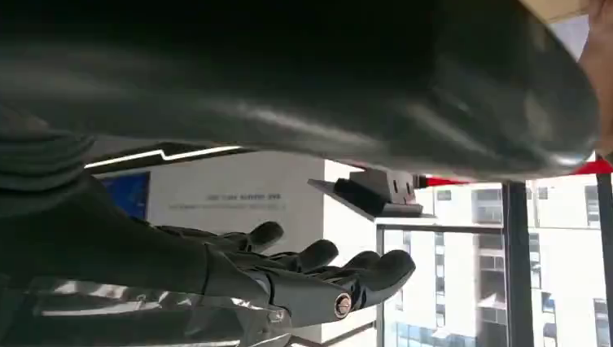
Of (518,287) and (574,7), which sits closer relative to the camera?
(574,7)

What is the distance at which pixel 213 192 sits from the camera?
4.506 m

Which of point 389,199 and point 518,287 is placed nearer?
point 389,199

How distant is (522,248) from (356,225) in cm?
158.1

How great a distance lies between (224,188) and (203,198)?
0.417 meters

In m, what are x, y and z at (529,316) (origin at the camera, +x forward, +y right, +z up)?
(2.924, 1.914, -1.227)

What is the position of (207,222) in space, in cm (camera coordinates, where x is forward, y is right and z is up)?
(444.6, -122.0, -61.2)

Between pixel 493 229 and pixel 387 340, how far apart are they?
5.568 ft

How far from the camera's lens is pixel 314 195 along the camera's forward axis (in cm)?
349.6

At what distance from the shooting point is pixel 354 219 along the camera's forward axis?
3.793m

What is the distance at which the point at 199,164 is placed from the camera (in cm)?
483.8

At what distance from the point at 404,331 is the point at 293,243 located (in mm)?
1588

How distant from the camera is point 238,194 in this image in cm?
420.5

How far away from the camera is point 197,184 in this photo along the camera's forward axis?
4.757 meters

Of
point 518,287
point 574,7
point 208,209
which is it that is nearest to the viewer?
point 574,7

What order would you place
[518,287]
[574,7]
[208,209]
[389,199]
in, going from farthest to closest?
1. [208,209]
2. [518,287]
3. [389,199]
4. [574,7]

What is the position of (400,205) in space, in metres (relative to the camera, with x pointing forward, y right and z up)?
(1.259, 0.338, -0.116)

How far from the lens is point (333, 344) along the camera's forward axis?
3350 millimetres

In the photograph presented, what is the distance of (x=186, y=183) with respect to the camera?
492.7 cm

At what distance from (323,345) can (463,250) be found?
1.663 meters

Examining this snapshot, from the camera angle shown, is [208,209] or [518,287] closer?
[518,287]

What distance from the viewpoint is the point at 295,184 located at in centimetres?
367.4

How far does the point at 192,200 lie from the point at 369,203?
396.9 centimetres
